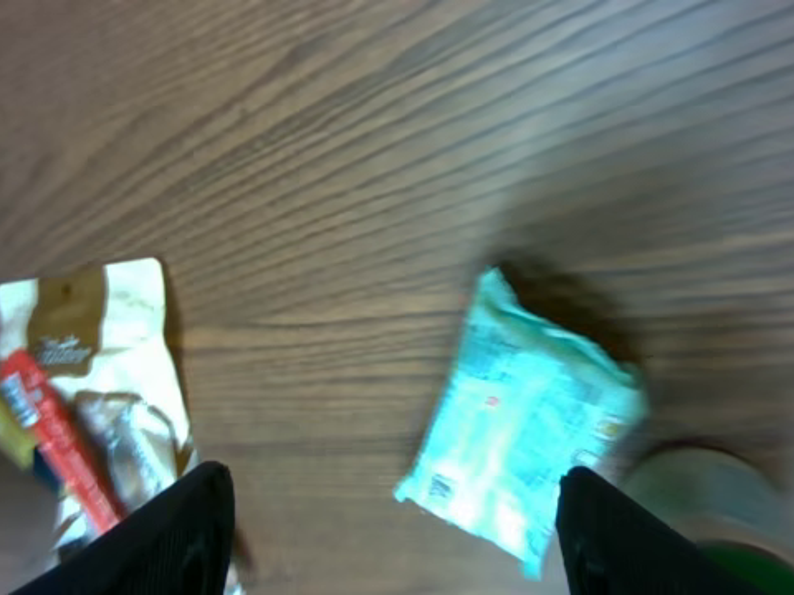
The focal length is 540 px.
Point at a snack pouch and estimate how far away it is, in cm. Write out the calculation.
Pixel: (83, 319)
Opposite edges: (70, 274), (106, 470)
Size in the image = √((106 - 70)² + (470 - 274)²) = 199 px
Actual size ≈ 12.0 cm
Depth = focal length · actual size / size in the image = 540 · 12.0 / 199 = 32.6 cm
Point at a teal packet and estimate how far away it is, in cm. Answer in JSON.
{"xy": [543, 402], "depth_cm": 21.0}
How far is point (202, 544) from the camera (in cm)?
8.1
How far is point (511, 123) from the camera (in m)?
0.21
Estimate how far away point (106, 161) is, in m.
0.29
